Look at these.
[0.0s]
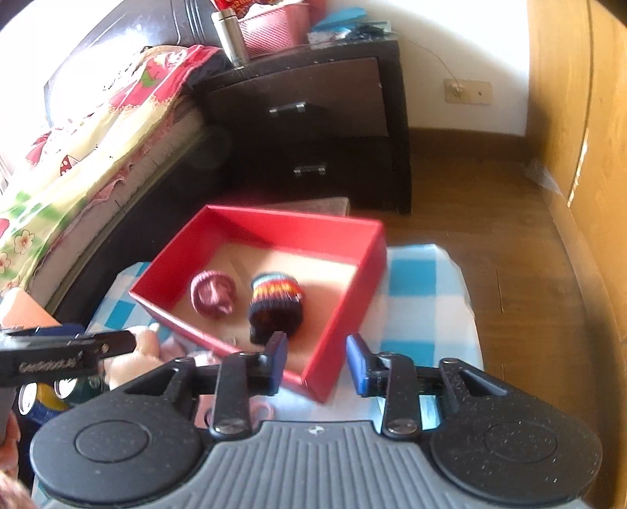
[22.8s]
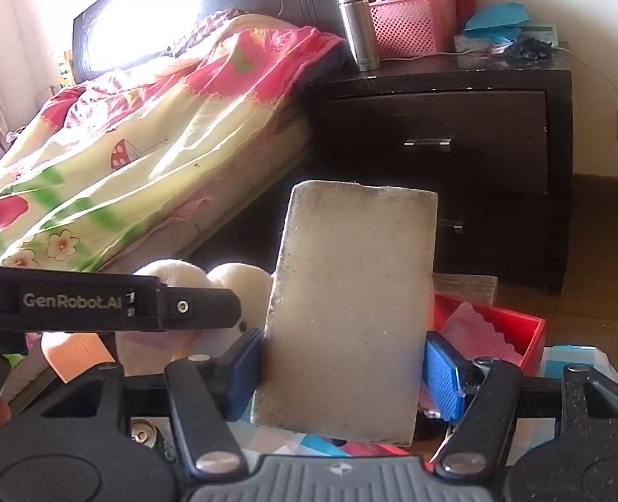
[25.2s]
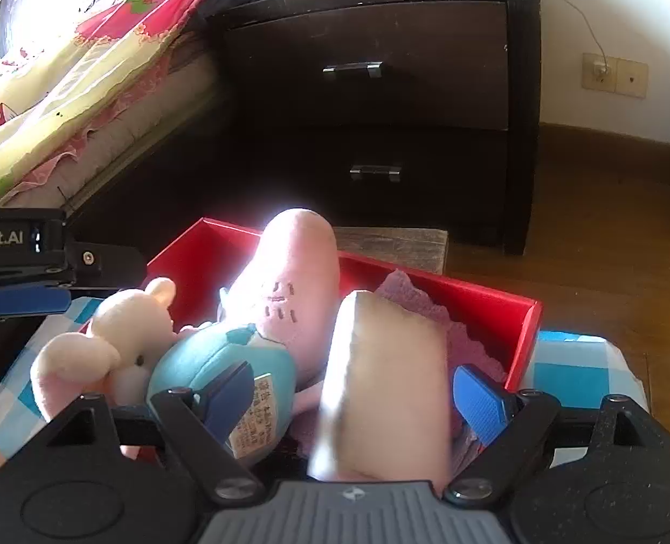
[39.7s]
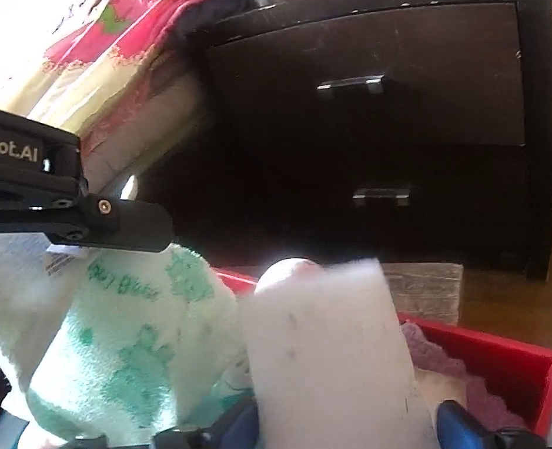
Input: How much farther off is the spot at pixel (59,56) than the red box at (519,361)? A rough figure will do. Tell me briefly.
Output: It's 48 cm farther away.
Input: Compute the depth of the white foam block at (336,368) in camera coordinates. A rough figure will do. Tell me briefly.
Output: I'd estimate 12 cm.
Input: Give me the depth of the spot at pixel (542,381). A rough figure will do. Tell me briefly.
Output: I'd say 18 cm.
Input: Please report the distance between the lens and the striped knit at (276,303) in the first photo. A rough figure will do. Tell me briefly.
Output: 29 cm.
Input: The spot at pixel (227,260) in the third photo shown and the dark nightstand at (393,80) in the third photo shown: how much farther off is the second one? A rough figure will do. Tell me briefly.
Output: Just about 19 cm.
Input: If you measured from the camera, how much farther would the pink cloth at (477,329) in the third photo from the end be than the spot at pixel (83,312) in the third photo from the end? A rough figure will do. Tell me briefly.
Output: I'd say 27 cm.
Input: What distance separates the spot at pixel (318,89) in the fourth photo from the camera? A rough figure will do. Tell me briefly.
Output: Roughly 58 cm from the viewpoint.
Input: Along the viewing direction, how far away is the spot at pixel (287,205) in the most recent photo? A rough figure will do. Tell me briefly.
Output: Somewhere near 77 cm.
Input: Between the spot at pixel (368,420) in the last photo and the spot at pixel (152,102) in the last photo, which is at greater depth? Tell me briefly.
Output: The spot at pixel (152,102) in the last photo lies farther out.
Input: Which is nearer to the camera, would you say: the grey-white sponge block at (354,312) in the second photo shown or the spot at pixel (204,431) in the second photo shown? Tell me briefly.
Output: The spot at pixel (204,431) in the second photo shown sits closer.
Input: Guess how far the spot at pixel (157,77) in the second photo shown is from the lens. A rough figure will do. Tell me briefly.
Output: I'd say 107 cm.
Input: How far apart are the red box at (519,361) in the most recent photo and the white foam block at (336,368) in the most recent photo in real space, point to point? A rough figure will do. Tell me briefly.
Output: Around 12 cm, point to point.
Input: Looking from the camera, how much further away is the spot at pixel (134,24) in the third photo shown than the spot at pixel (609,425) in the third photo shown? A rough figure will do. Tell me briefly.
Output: About 50 cm further away.
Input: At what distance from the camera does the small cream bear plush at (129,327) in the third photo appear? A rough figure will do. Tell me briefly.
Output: Estimated at 19 cm.
